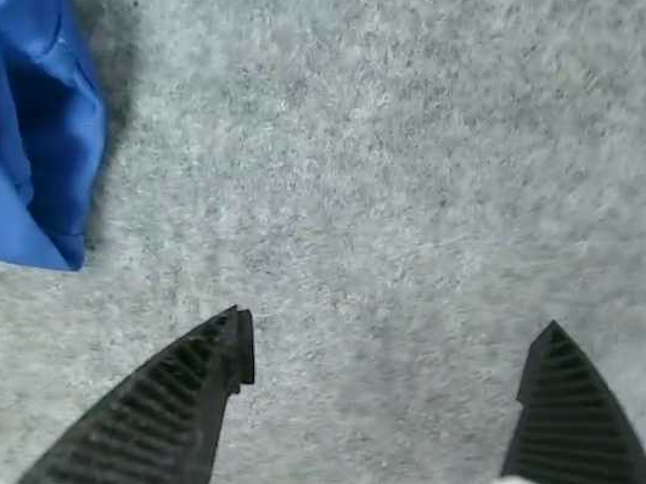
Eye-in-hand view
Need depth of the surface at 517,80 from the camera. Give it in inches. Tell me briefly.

The distance between the lens and the surface at 517,80 is 6.5 inches.

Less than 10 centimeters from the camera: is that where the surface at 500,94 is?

Nope

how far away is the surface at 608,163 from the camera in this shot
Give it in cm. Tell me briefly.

Looking through the camera, the surface at 608,163 is about 17.6 centimeters away.

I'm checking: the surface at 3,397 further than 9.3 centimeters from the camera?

Yep

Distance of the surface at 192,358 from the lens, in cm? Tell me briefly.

The range from the camera to the surface at 192,358 is 10.9 centimeters.

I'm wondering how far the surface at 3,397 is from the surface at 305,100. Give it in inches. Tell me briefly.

Taking depth into account, the surface at 305,100 and the surface at 3,397 are 6.3 inches apart.

